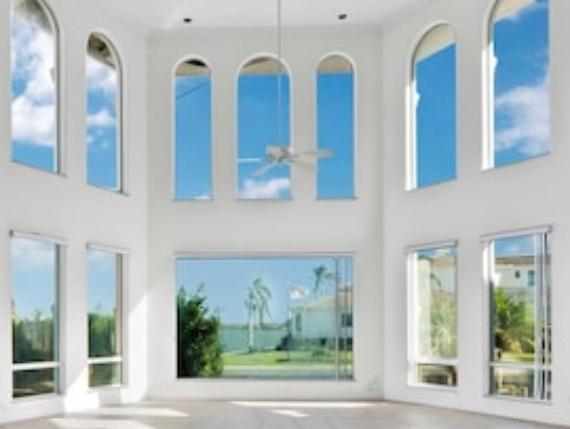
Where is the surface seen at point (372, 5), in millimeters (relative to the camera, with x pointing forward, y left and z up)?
(11400, -1251, 3056)

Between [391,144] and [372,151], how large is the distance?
342 mm

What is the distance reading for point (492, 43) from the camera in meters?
10.4

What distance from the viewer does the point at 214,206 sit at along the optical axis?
11.7 metres

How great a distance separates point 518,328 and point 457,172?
243 centimetres

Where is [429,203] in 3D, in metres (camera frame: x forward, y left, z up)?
(10.99, -2.10, 0.11)

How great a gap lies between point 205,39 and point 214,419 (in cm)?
629

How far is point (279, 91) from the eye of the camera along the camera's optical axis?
1206cm

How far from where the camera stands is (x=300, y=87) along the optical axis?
39.5 ft

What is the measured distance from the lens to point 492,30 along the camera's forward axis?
10373 mm

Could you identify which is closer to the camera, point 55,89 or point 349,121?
point 55,89

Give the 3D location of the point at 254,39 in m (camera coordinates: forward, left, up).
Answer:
(12.03, 0.54, 2.77)

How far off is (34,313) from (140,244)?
2.52 metres

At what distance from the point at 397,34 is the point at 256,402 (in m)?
6.10

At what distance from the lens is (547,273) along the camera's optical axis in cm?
917

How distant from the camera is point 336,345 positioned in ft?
38.1

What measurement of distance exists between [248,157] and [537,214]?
4.63 metres

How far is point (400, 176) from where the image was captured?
11.5 m

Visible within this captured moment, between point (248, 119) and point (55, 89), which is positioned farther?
point (248, 119)

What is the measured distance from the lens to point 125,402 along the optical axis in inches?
412

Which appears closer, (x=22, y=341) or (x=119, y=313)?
(x=22, y=341)
